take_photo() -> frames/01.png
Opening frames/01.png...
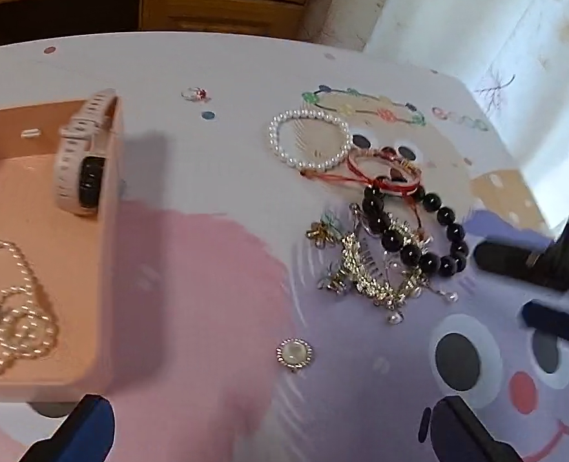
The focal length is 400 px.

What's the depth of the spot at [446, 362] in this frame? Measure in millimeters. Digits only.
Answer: 235
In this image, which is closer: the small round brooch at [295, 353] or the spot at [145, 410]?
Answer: spot at [145, 410]
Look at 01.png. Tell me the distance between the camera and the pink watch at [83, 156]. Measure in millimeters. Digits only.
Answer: 193
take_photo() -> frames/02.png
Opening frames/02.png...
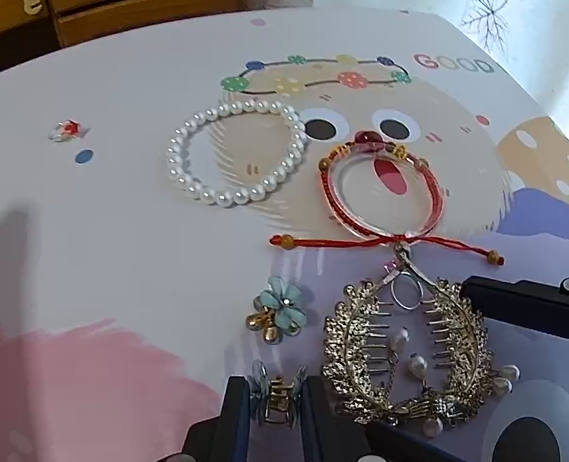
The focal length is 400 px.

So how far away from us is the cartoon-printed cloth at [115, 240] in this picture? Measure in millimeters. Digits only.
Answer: 164
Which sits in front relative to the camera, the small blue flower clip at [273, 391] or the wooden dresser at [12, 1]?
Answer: small blue flower clip
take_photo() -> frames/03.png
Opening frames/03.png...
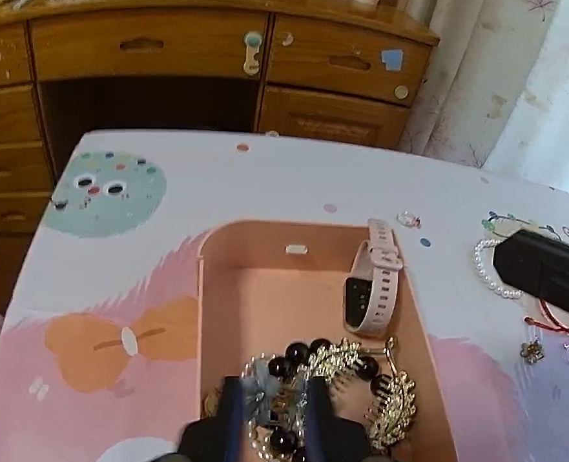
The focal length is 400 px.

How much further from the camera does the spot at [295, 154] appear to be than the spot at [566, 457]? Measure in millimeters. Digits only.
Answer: 198
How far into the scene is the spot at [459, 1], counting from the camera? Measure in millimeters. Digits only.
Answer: 672
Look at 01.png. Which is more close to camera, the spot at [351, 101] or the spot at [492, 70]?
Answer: spot at [351, 101]
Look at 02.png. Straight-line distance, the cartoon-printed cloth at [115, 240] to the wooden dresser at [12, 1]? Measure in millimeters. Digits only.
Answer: 639
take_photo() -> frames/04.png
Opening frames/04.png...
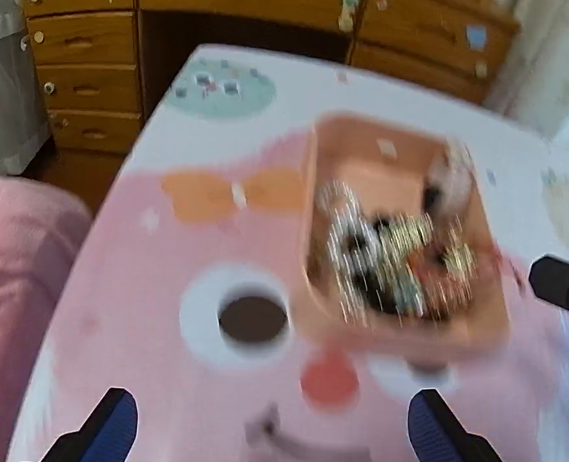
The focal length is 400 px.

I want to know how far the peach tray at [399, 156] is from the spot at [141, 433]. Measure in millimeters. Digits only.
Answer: 277
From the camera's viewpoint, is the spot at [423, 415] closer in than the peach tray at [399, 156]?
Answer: Yes.
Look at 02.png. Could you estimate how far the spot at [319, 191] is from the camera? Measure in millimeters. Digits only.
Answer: 189
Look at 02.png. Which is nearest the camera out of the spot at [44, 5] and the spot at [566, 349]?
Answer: spot at [566, 349]
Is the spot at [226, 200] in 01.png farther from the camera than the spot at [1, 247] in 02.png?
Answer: Yes.
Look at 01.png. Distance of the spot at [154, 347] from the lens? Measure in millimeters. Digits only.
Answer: 196
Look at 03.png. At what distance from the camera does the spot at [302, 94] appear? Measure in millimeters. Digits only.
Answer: 811
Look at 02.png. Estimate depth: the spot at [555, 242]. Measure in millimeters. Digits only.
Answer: 190
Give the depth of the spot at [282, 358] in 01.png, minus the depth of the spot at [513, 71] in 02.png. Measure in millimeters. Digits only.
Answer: -85
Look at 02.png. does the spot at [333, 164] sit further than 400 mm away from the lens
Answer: No.
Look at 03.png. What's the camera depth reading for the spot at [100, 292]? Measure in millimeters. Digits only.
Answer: 251
